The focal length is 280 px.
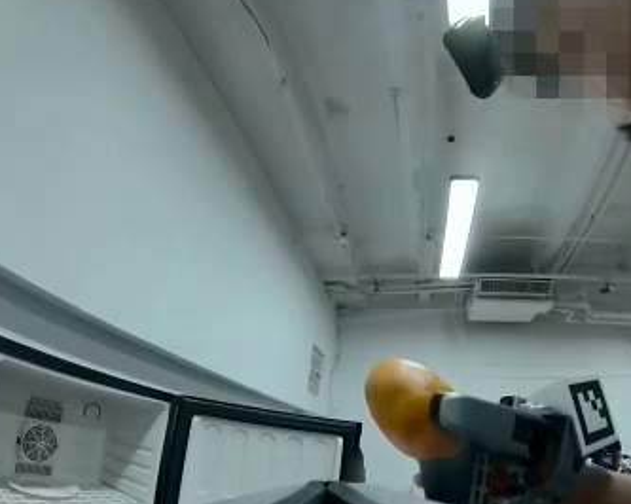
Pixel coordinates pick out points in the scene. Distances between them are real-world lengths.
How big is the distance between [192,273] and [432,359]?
3063 mm

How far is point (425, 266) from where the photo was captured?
315.8 centimetres

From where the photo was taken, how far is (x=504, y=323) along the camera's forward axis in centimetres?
326.0

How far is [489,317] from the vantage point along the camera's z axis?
10.348ft

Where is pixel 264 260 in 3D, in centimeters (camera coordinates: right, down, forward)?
(-40.3, 6.0, 227.0)

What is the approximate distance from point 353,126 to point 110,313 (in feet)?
6.631

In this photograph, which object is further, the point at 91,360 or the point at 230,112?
the point at 230,112

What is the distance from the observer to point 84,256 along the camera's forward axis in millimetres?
964

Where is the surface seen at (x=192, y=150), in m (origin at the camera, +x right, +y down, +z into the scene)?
(-0.698, -0.611, 1.633)

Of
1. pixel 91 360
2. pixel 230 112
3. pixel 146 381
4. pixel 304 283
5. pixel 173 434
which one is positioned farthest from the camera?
pixel 304 283

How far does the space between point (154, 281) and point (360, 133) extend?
1810mm

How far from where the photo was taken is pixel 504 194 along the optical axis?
8.001ft

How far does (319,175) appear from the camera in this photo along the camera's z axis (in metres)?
2.204

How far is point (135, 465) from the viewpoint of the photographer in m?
0.465

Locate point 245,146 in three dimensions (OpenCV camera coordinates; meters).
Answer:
(-0.517, -0.806, 2.187)

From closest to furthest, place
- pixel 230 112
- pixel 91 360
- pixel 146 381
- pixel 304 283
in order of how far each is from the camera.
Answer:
pixel 91 360 < pixel 146 381 < pixel 230 112 < pixel 304 283

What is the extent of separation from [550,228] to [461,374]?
6.459ft

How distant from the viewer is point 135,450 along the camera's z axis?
0.486 meters

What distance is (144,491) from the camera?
0.423m

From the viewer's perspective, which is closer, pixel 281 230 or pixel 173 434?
pixel 173 434

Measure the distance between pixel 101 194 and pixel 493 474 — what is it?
4.719ft

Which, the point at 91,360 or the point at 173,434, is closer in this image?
the point at 173,434

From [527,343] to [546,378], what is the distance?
0.494m
